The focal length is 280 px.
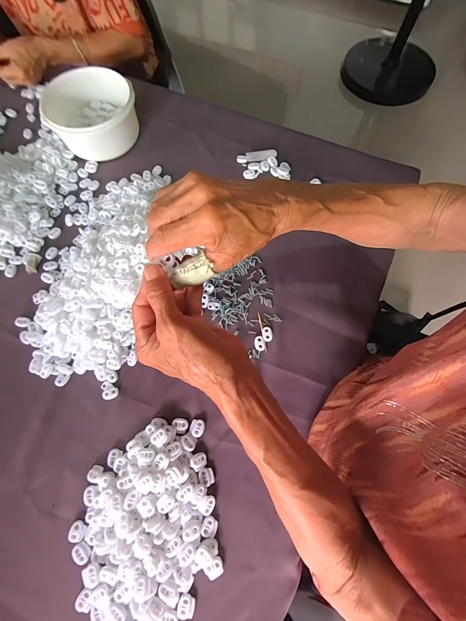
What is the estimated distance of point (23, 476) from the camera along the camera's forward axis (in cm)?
36.8

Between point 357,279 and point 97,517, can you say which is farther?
point 357,279

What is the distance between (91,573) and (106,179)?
0.594 m

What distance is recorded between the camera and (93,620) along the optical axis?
0.314 metres

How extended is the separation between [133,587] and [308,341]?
1.202ft

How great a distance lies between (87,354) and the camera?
1.308ft

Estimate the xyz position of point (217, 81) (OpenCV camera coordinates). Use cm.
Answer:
(-11.0, -162.6, 198.7)

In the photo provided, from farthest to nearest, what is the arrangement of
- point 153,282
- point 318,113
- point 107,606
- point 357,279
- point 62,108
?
point 318,113 → point 62,108 → point 357,279 → point 107,606 → point 153,282

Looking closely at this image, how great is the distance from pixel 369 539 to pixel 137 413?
0.299m

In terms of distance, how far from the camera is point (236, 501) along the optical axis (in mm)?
361

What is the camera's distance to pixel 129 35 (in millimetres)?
589

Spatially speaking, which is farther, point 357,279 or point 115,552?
point 357,279

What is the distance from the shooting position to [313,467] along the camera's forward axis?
249 mm

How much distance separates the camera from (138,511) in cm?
34.1

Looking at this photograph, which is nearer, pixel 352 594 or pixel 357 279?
pixel 352 594

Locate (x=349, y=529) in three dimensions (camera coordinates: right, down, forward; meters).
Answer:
(0.098, 0.185, 0.236)

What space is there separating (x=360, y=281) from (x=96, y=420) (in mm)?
448

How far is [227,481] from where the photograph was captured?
367mm

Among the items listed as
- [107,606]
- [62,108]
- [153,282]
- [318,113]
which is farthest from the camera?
[318,113]

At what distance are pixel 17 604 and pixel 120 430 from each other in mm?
209

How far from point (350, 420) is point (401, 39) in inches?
68.97

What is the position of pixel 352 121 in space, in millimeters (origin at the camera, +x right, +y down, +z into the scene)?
(832, -1316, 1949)

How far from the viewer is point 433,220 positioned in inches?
11.49
